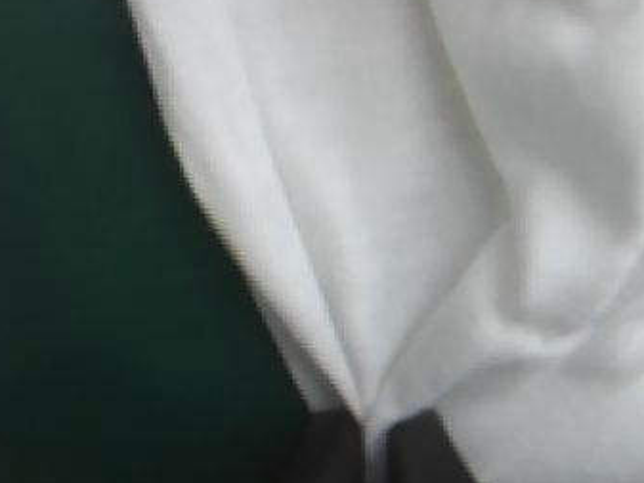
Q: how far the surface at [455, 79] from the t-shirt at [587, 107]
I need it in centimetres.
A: Close to 1.6 centimeters.
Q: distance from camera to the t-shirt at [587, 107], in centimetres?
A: Roughly 11.0 centimeters from the viewpoint.
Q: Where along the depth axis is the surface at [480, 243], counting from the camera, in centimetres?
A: I'd estimate 11.4 centimeters.
